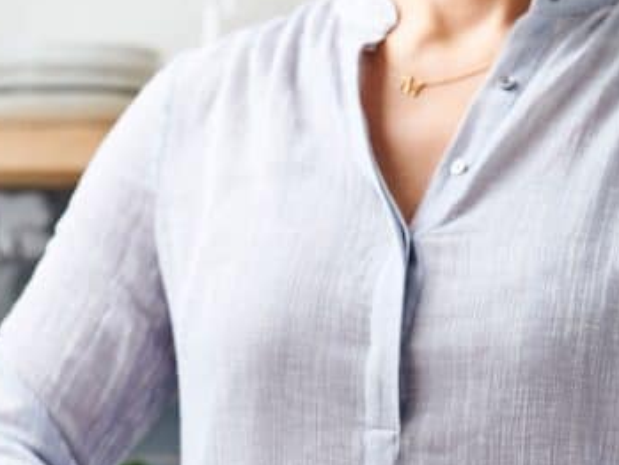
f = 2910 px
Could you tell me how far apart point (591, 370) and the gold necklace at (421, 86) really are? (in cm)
20.9 cm
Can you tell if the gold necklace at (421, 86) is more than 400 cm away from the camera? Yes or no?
No
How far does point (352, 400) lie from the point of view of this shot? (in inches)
61.5 in
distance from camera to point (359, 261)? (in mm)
1564 mm
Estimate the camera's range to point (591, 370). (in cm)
154.4 cm
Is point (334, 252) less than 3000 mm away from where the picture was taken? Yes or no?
Yes
